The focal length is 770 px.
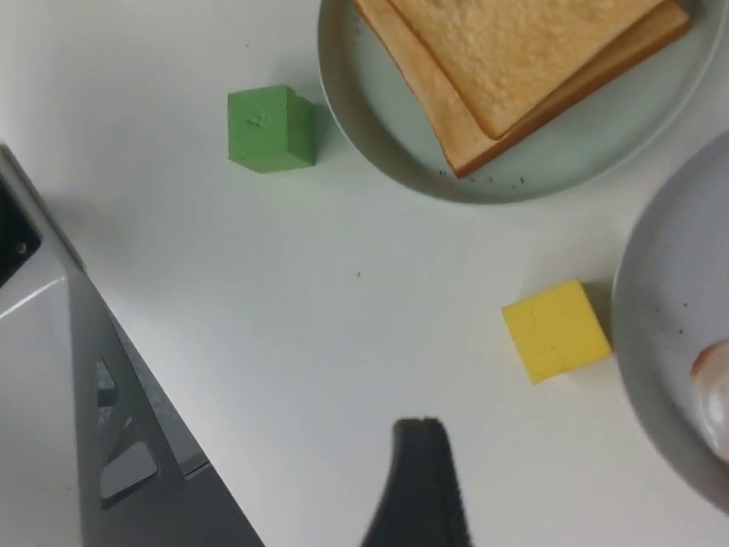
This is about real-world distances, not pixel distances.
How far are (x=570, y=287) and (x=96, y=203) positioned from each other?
287 millimetres

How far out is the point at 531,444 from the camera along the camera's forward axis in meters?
0.367

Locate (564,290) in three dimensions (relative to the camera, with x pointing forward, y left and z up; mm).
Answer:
(335, -85, -7)

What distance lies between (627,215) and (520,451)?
0.393 feet

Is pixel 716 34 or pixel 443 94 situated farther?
pixel 443 94

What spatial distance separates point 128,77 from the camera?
1.520 ft

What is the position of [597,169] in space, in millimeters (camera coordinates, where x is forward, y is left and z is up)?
(360, -105, 47)

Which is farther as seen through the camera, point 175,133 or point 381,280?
point 175,133

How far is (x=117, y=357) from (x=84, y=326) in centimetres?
3.9

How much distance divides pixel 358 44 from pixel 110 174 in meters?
0.171

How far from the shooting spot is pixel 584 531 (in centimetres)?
35.6

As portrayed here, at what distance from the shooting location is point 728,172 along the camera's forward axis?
34.3 cm

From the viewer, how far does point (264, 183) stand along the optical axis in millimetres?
426

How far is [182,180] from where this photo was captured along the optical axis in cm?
44.4

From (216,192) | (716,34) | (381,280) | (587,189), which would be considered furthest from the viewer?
(216,192)

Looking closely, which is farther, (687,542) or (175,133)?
(175,133)

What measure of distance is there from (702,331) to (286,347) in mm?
200

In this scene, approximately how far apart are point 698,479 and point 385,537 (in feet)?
0.928

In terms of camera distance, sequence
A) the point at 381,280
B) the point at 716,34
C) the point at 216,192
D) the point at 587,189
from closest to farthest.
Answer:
the point at 716,34 → the point at 587,189 → the point at 381,280 → the point at 216,192

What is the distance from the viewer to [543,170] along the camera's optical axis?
37.3 centimetres

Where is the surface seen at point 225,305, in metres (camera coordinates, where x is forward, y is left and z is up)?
(0.428, 0.078, -0.018)

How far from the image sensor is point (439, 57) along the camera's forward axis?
0.356m

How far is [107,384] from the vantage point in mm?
528
